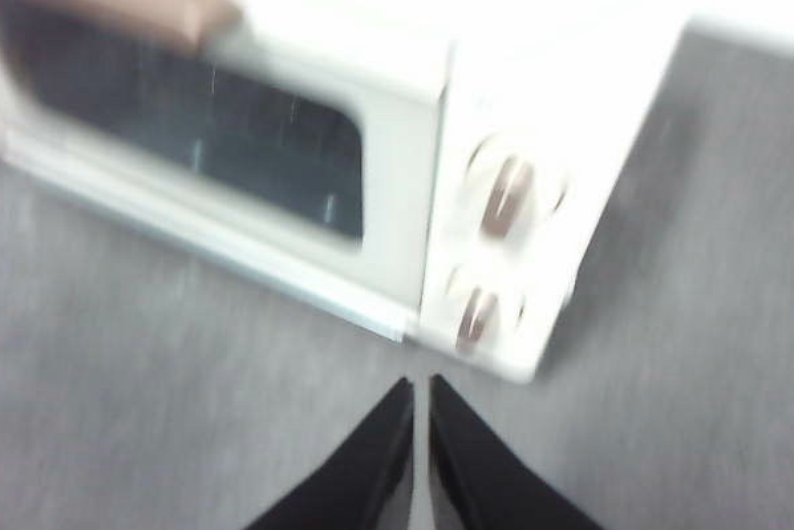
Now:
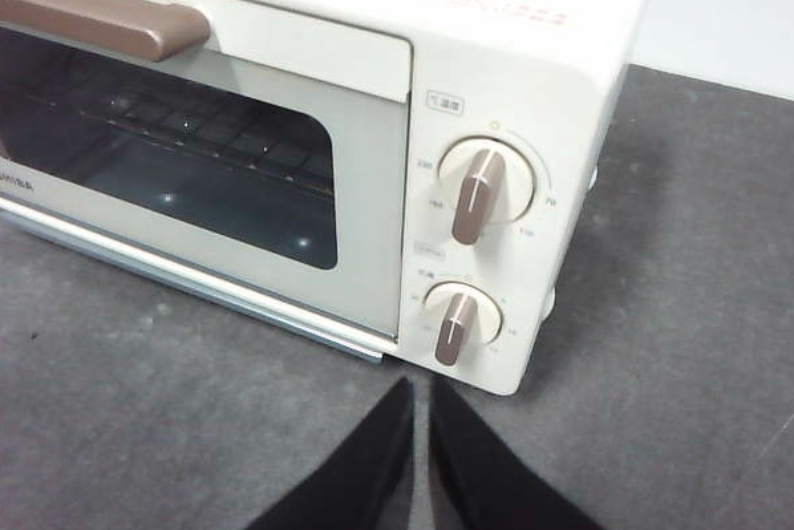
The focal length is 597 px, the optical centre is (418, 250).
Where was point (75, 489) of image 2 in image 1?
[109, 448]
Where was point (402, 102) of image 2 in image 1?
[436, 99]
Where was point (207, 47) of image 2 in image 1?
[236, 31]
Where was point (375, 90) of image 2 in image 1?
[408, 86]
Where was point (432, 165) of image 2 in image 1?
[462, 161]
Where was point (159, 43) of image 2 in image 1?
[190, 36]
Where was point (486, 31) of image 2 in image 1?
[526, 37]
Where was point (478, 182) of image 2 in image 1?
[506, 193]
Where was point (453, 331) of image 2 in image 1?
[473, 326]
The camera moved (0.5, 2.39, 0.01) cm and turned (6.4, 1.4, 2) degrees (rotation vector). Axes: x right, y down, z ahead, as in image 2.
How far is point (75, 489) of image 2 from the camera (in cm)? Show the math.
Same point in image 1: (109, 448)
Lens distortion: small
With the camera's turn undone = (109, 448) rotated by (-6.4, -1.4, -2) degrees = (84, 540)
Parallax in y = 540 - 489 = 51 px
Pixels from centre = 540 - 250 = 290 px
Depth = (focal length * move down - pixels from centre * move ahead) / parallax = (597 * 2.39 - 290 * 0.01) / 51 = (1426.83 - 2.9) / 51 = 1423.93 / 51 = 27.9 cm
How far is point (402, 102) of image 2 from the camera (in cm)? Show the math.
Same point in image 1: (436, 99)
Lens distortion: small
With the camera's turn undone = (436, 99) rotated by (-6.4, -1.4, -2) degrees = (417, 168)
Parallax in y = 168 - 102 = 66 px
Pixels from centre = 168 - 250 = -82 px
Depth = (focal length * move down - pixels from centre * move ahead) / parallax = (597 * 2.39 - (-82) * 0.01) / 66 = (1426.83 - (-0.82)) / 66 = 1427.65 / 66 = 21.6 cm
